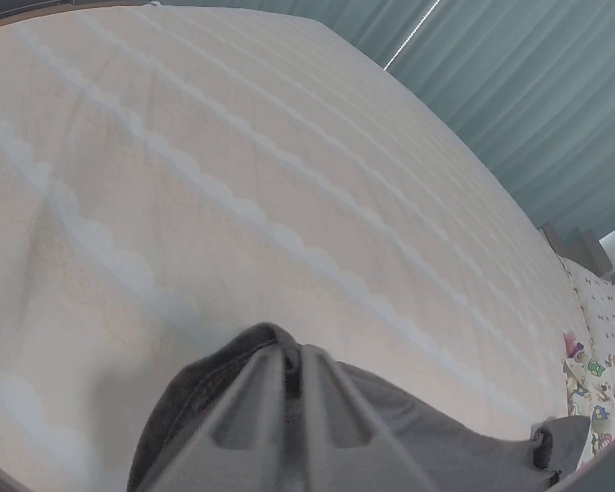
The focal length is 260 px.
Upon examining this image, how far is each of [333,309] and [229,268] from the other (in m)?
0.070

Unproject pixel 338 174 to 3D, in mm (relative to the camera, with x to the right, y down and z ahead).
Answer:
(30, -69, 244)

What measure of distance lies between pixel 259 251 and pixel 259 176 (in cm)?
6.4

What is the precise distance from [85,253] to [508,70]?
4.858ft

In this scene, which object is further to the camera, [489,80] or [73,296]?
[489,80]

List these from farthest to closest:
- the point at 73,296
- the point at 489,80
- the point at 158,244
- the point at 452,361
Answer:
the point at 489,80
the point at 452,361
the point at 158,244
the point at 73,296

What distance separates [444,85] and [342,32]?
1.815 feet

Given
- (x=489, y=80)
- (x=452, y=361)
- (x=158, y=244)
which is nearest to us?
(x=158, y=244)

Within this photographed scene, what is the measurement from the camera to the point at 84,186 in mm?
111

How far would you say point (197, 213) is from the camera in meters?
0.144

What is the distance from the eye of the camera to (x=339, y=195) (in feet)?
0.743

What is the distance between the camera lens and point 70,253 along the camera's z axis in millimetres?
95

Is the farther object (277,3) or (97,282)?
(277,3)

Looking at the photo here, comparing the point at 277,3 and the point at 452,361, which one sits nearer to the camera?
the point at 452,361

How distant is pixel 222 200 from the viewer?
15.9 cm

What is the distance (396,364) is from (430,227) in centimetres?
18.5

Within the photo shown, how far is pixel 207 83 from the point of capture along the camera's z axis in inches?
8.37

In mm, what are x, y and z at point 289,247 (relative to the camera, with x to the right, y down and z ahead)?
(-12, 1, 168)

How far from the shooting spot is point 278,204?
0.599ft

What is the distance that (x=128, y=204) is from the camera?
0.123 m

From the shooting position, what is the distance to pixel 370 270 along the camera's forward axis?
0.654ft

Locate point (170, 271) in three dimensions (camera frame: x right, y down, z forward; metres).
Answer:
(-0.069, 0.014, 0.121)

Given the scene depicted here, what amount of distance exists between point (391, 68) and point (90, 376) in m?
1.394
